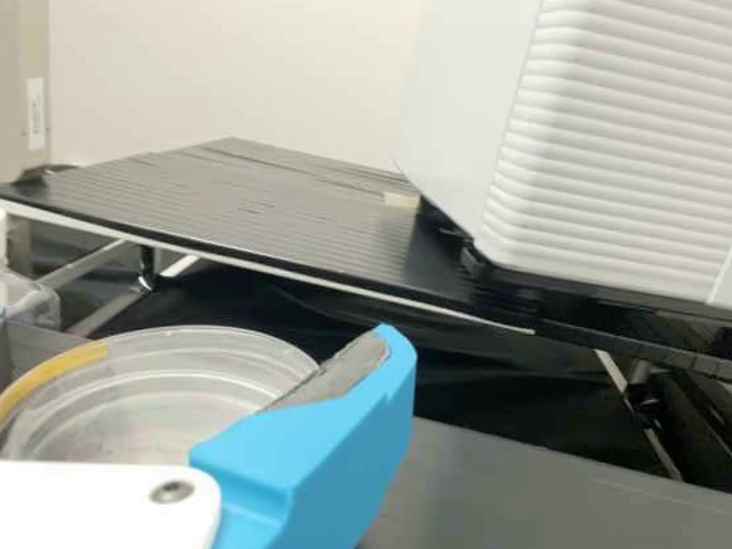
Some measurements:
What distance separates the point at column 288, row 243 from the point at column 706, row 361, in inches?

11.5 in

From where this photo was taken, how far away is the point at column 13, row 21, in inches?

14.4 in

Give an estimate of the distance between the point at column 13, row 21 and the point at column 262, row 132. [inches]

27.1 in

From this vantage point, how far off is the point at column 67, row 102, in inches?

42.5 in

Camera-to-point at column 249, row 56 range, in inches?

39.8 in

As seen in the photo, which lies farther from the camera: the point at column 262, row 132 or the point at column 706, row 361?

the point at column 262, row 132

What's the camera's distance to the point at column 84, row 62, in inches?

41.4 in

